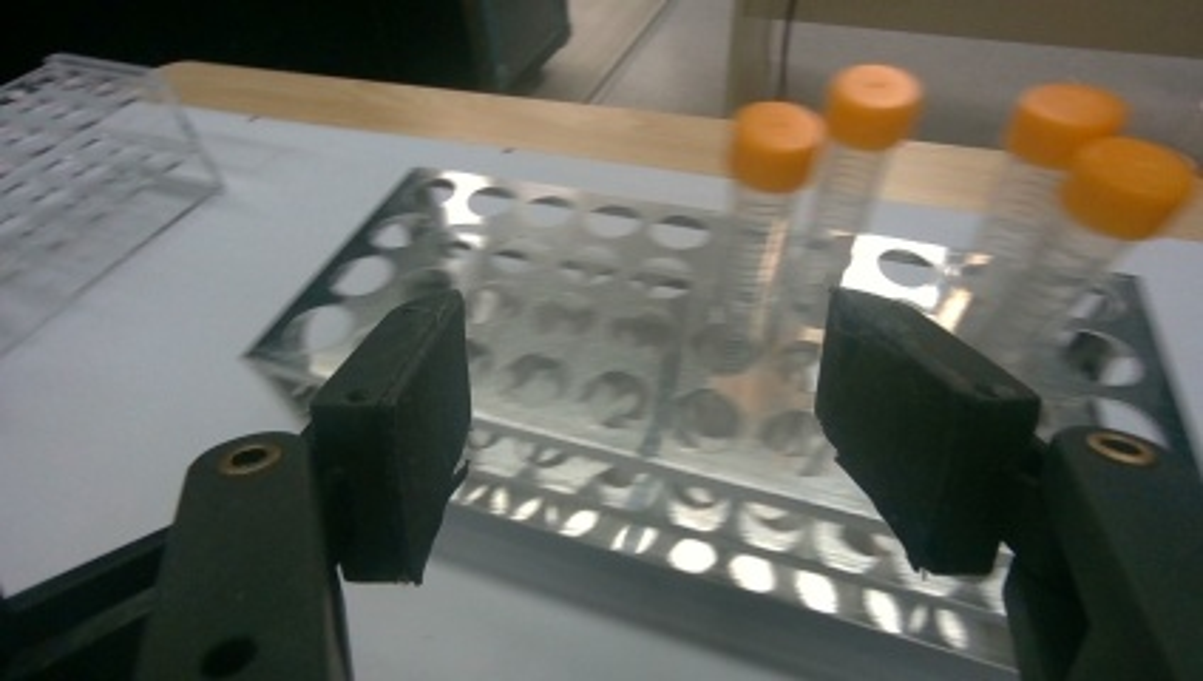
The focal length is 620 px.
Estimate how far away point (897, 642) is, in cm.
18.3
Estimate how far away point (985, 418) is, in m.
0.069
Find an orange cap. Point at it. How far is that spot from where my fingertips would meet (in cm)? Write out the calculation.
Where the fingertips would meet: pixel (649, 376), depth ≈ 11.2 cm
Orange cap: pixel (1068, 114), depth ≈ 13.5 cm
Forward = object depth − fingertip depth = 13.5 − 11.2 = 2.3 cm
Right of the fingertips ≈ 9.5 cm
Down from the fingertips ≈ -5.6 cm
Straight-line distance = √(forward² + right² + down²) = √(2.3² + 9.5² + (-5.6)²) = 11.3 cm
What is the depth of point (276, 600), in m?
0.050
